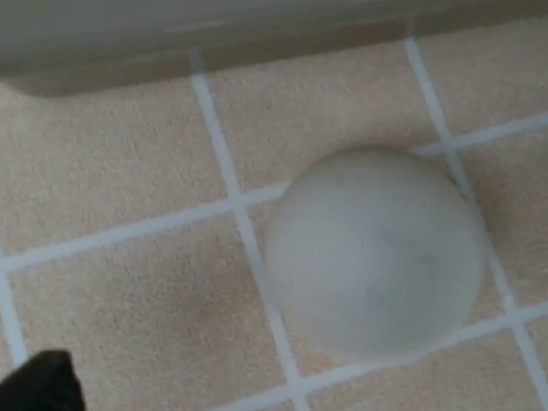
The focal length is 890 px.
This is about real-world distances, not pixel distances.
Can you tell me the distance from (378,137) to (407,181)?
4.1 cm

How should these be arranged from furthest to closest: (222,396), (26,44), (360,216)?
(222,396)
(360,216)
(26,44)

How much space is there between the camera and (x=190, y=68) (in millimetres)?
187

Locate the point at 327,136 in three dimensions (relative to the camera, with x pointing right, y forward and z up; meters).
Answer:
(0.012, 0.194, 0.015)

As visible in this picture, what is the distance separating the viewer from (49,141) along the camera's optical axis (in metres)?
0.187

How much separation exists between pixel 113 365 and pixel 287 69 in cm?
7.3

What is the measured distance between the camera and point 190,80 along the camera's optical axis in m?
0.195

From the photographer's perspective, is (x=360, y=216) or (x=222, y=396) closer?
(x=360, y=216)

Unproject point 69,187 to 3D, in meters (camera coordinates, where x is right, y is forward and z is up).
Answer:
(-0.041, 0.185, 0.004)

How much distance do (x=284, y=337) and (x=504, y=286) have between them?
49mm

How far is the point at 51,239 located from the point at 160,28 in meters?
0.093

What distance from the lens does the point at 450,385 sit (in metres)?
0.181

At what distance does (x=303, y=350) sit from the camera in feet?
0.592

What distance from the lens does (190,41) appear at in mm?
100

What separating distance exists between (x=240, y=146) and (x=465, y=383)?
0.068 m

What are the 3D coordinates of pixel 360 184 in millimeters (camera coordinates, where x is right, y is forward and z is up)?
(15, 156, 4)

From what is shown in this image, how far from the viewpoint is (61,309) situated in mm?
178

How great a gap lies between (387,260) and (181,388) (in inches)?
2.01

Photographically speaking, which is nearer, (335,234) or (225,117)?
(335,234)

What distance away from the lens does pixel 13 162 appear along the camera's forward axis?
0.185 meters

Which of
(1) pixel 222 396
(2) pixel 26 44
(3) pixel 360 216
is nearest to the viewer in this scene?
(2) pixel 26 44

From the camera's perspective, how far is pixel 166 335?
0.178 meters
